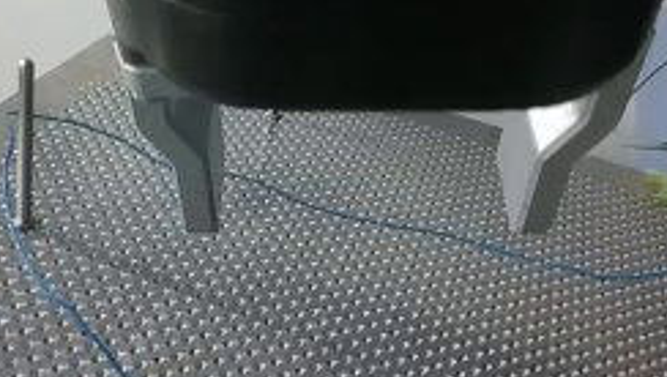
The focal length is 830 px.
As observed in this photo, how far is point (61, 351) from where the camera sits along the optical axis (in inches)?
23.85

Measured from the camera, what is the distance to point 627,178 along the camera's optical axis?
1.03m

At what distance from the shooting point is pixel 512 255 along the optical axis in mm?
836

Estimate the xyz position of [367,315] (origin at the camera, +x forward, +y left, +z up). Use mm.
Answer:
(714, -29, -109)

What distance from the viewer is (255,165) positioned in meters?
0.87

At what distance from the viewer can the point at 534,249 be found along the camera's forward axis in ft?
2.80

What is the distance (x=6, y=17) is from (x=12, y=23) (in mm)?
15

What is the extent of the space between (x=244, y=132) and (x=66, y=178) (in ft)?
0.71

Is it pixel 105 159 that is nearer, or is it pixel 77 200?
pixel 77 200

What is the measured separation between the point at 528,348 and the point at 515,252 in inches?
5.48

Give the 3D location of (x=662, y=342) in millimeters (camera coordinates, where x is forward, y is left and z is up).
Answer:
(774, -300, -141)

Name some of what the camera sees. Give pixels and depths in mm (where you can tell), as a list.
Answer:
- blue cable (80,323)
- upright post (25,148): 667 mm
- perforated table (400,367): 671 mm

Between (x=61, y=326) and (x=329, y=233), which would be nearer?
(x=61, y=326)

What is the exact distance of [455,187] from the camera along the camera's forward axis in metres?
0.92

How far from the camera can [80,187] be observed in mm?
772

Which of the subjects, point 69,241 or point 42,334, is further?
point 69,241

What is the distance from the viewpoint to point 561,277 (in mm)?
824

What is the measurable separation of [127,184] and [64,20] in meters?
1.04
